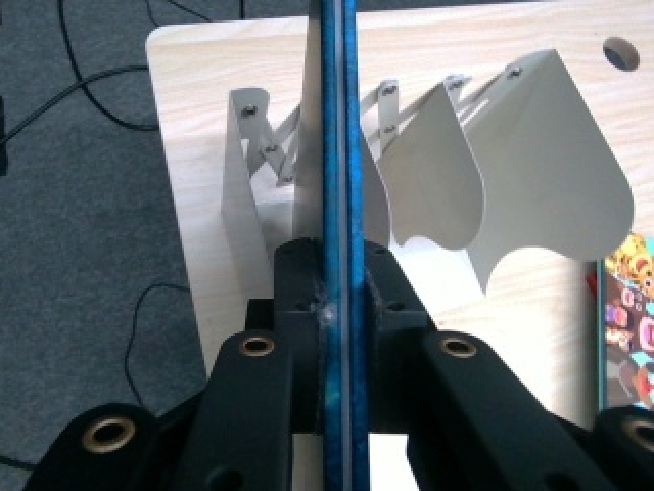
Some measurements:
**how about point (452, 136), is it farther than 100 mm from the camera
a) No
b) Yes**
b)

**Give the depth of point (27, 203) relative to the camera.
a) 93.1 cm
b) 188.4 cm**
a)

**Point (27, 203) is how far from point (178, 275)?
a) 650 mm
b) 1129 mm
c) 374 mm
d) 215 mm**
c)

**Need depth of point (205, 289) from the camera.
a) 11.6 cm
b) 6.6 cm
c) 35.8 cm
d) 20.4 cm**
c)

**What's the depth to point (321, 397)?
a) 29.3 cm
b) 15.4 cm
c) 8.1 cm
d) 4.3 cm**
c)

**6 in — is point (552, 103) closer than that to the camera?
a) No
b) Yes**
a)

